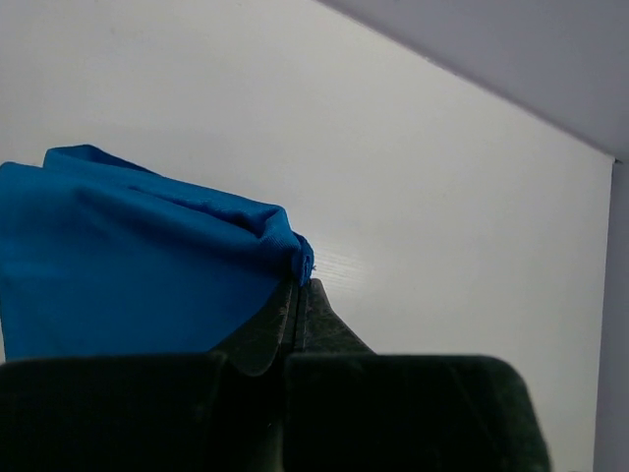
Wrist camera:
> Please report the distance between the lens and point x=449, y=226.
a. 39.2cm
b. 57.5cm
b.
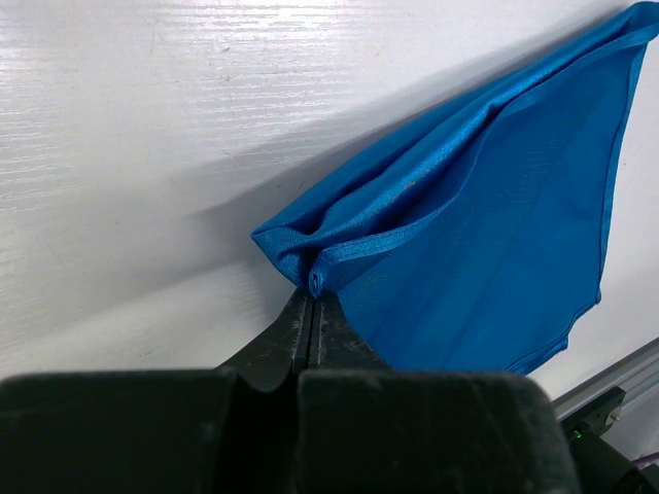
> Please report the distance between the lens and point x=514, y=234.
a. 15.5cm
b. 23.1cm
b.
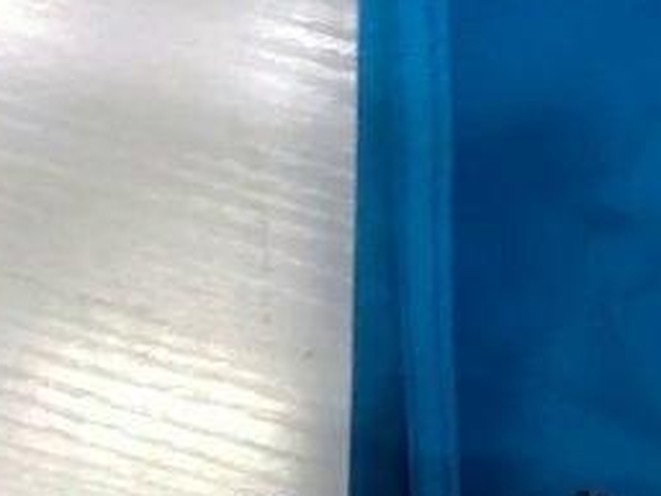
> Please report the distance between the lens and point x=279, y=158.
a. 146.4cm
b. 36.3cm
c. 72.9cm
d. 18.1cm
d.
